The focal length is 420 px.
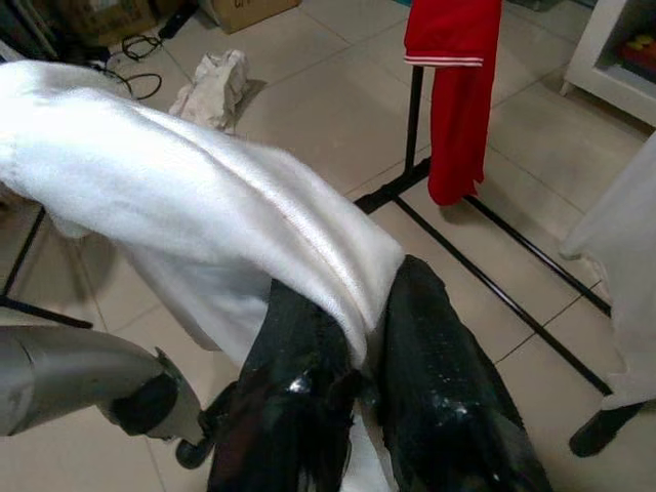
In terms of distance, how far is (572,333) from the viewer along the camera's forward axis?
33.81 inches

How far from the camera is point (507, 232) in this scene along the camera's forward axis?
39.02 inches

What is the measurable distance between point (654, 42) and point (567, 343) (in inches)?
33.37

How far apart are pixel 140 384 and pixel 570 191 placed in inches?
41.53

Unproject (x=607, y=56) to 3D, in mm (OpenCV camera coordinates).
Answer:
(773, -505, 1135)

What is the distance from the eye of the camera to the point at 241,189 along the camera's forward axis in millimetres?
71

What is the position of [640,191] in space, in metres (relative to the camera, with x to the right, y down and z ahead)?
(0.523, -0.081, 0.687)

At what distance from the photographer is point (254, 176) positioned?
74 mm

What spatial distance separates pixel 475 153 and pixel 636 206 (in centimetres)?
28.5

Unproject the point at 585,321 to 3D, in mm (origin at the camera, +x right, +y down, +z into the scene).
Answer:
(550, 175, 873)

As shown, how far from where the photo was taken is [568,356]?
0.83 meters

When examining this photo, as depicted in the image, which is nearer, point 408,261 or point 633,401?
point 408,261

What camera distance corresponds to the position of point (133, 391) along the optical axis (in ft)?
1.69

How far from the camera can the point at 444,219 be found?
102.7cm

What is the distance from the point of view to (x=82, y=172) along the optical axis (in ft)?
0.26

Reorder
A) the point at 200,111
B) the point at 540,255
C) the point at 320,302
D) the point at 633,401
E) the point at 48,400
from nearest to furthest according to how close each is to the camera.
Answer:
the point at 320,302
the point at 48,400
the point at 633,401
the point at 540,255
the point at 200,111

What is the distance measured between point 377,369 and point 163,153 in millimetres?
53

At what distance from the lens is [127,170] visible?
0.07m

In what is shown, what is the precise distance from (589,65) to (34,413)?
140.8 centimetres

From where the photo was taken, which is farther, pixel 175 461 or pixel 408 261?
pixel 175 461

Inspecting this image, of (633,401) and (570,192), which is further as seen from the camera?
(570,192)

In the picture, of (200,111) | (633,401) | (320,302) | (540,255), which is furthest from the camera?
(200,111)
